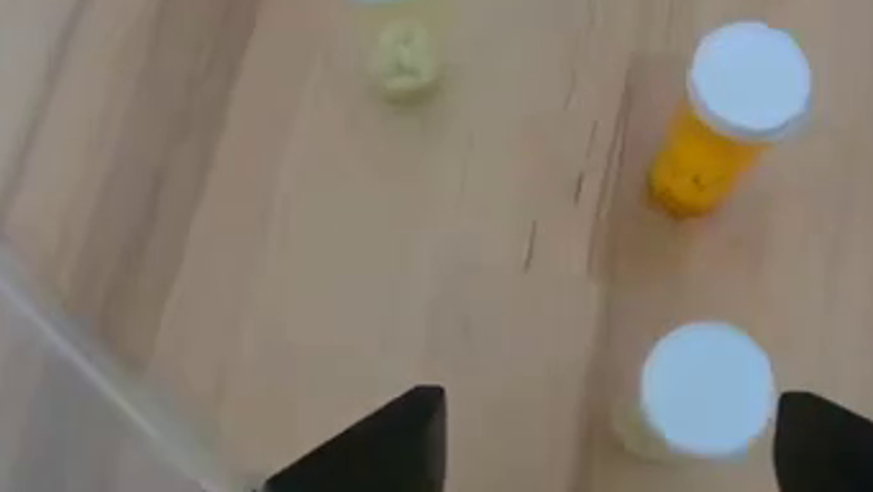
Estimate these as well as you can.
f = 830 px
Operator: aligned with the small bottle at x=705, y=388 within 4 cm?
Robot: yes
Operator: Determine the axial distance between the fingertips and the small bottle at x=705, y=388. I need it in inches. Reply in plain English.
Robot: Looking down the gripper's axis, the fingertips are behind the small bottle at x=705, y=388 by 1.7 in.
